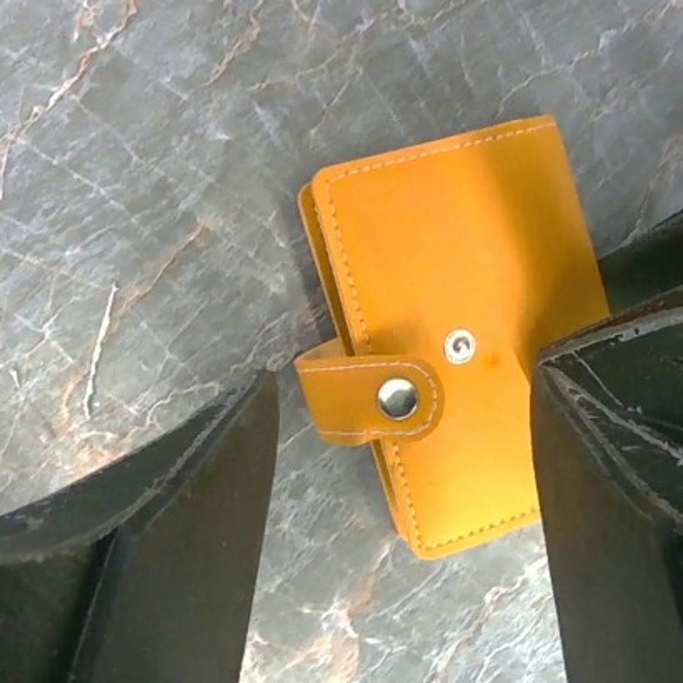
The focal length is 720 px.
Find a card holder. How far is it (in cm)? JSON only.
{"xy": [445, 224], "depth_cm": 18.4}
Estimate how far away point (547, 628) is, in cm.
21.7
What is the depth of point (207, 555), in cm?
9.5
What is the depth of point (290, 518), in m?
0.197
